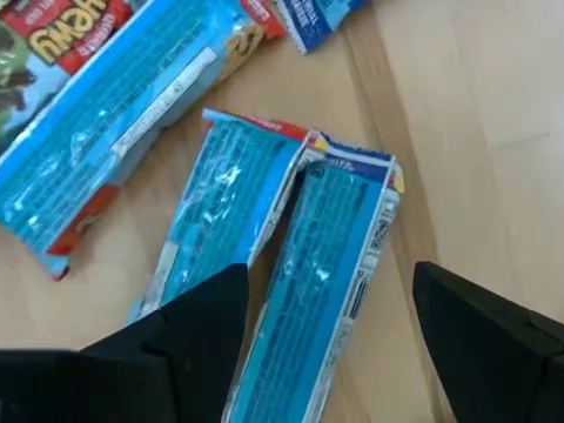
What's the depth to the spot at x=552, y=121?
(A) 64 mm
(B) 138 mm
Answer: B
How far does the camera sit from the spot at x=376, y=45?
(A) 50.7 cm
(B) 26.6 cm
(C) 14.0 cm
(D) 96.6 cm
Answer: C
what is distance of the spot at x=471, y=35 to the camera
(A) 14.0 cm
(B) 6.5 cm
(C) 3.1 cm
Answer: A
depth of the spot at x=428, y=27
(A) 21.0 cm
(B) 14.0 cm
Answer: B
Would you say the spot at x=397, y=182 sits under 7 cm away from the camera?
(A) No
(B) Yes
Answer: A
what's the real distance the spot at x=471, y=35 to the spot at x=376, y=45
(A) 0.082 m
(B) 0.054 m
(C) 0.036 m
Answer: C
